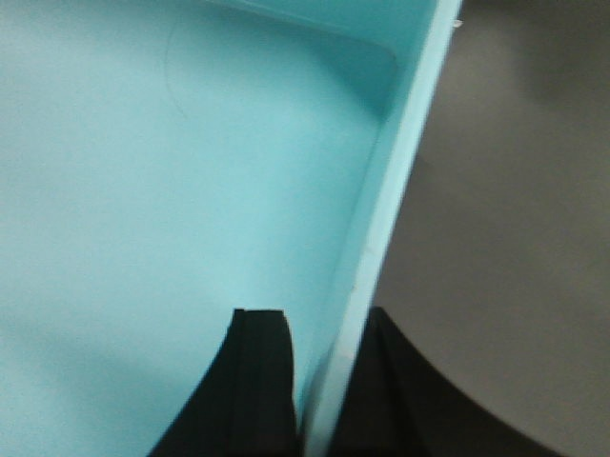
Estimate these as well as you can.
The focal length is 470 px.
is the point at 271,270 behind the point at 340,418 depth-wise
Yes.

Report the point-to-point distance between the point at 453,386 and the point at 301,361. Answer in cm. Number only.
12.3

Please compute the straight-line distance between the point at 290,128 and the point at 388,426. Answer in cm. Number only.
13.9

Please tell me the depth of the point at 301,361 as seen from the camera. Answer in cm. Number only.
19.9

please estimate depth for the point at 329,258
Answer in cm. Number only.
20.1

